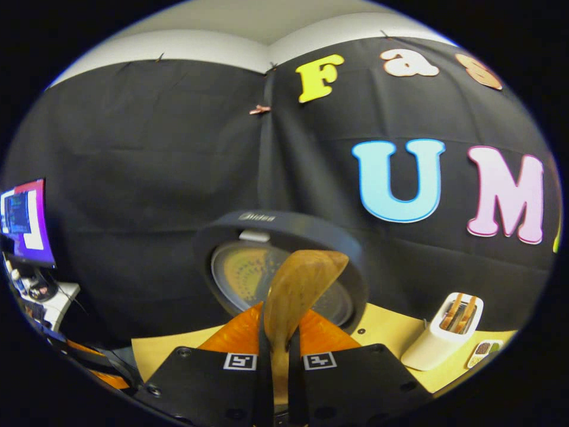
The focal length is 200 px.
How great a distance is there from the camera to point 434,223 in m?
0.55

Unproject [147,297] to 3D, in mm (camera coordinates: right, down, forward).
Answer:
(-715, 496, 705)

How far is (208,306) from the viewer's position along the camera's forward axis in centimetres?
98.4

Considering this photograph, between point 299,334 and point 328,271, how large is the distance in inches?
1.73

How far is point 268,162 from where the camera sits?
3.474ft

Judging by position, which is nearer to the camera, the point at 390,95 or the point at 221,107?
the point at 390,95

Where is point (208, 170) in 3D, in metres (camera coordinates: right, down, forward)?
(-0.424, -0.276, 0.983)

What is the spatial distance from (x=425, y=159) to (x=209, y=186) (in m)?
1.05

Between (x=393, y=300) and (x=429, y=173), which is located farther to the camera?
(x=393, y=300)

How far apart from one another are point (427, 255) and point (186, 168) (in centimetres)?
120.7

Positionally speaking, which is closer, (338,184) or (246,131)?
(338,184)

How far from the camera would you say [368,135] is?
678 mm

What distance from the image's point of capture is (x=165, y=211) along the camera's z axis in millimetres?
816

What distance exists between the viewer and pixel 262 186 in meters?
1.10

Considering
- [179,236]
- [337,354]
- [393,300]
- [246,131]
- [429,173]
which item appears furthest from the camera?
[246,131]

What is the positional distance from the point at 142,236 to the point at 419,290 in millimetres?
1276

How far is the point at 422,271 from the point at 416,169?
1.468 feet

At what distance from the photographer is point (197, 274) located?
953 mm

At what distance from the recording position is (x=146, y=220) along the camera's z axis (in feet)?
2.42

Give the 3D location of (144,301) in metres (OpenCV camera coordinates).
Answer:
(-0.733, 0.523, 0.687)

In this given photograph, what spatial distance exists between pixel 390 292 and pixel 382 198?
45.8 centimetres

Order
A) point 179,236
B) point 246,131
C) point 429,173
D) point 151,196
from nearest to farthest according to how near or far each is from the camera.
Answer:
point 429,173 → point 151,196 → point 179,236 → point 246,131

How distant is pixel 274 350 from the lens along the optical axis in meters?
0.07
